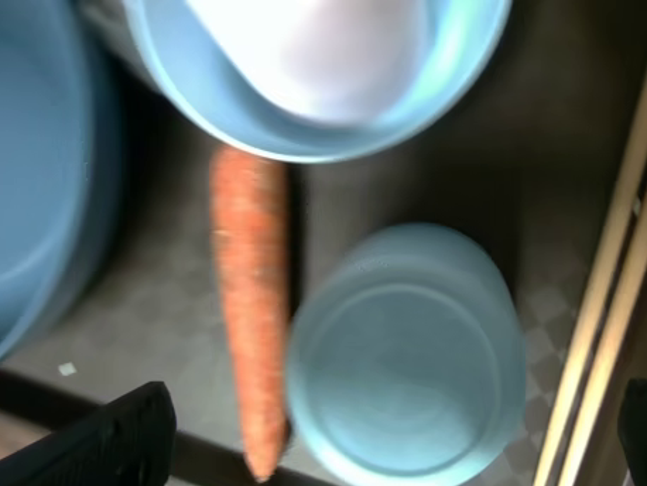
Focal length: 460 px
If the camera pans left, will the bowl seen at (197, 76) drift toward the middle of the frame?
yes
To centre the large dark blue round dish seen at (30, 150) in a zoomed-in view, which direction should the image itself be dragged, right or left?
right
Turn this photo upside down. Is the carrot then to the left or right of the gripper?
right
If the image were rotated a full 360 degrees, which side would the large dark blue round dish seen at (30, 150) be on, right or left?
left
